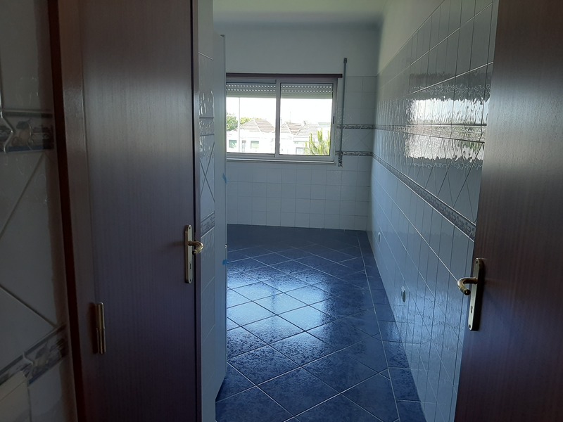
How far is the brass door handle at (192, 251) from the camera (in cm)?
135.9
